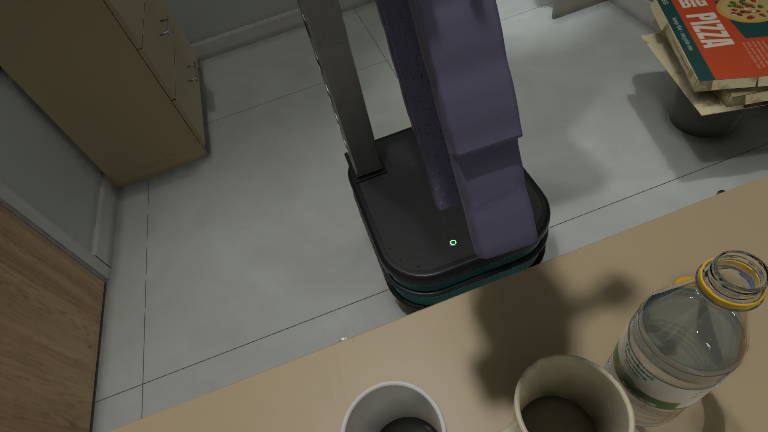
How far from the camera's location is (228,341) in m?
1.412

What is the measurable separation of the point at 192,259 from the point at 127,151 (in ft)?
1.931

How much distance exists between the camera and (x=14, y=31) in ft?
4.671

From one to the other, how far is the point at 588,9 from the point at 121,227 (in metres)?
2.321

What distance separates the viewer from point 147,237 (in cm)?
175.5

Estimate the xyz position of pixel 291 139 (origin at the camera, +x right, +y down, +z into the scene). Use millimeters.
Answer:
(-404, -334, 1961)

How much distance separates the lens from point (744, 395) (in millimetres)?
388

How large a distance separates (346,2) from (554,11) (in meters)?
1.123

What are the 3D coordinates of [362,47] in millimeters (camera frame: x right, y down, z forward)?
(-111, -867, 2310)

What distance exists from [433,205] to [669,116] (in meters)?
1.043

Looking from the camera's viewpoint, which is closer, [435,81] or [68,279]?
[435,81]

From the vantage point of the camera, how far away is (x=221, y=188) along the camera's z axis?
1848mm

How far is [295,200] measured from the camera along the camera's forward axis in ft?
5.685

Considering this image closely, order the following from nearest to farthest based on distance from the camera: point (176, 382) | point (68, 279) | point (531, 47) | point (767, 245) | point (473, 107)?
point (473, 107)
point (767, 245)
point (176, 382)
point (68, 279)
point (531, 47)

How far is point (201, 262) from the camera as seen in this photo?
1.627 metres

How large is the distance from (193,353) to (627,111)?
1762 millimetres

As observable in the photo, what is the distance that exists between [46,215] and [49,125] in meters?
0.410

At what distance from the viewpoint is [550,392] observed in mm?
402

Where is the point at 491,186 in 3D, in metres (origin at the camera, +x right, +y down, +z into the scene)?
(0.040, -0.011, 0.167)

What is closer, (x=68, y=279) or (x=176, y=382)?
(x=176, y=382)

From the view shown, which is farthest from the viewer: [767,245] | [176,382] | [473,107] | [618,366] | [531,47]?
[531,47]

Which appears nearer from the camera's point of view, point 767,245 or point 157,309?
point 767,245

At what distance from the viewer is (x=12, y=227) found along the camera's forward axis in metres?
1.300
